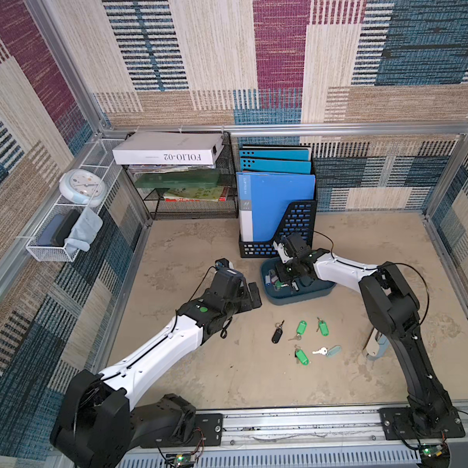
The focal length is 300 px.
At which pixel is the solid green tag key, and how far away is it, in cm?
(300, 356), 86.6 cm
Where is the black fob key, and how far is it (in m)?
(277, 335), 0.913 m
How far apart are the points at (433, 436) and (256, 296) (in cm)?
55.7
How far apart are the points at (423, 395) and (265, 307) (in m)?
0.492
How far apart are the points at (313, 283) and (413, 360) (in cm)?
32.3
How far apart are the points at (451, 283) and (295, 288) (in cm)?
55.0
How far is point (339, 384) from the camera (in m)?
0.832
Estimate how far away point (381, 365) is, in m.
0.854
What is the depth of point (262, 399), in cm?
80.0
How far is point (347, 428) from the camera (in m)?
0.763
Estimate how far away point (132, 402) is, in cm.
43.7
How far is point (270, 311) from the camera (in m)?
0.954
